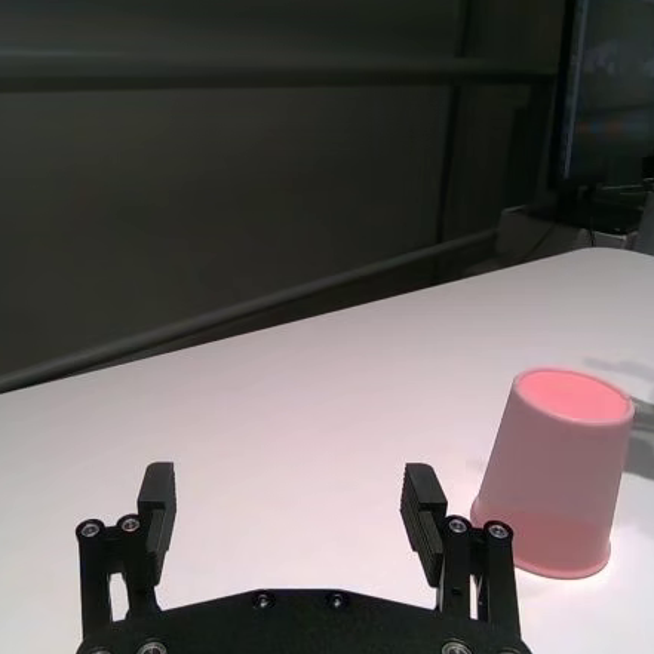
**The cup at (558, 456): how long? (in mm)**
97 mm

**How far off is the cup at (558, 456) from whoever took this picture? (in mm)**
249 mm

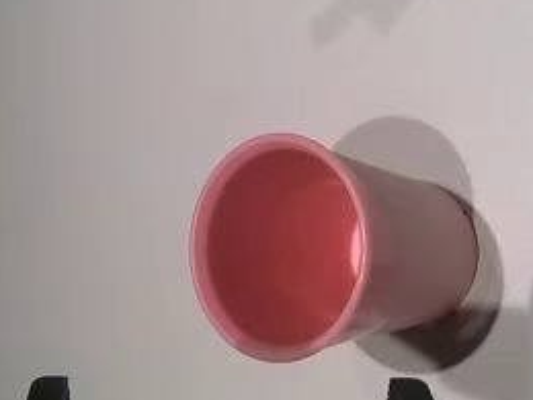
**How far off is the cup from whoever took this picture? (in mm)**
295 mm

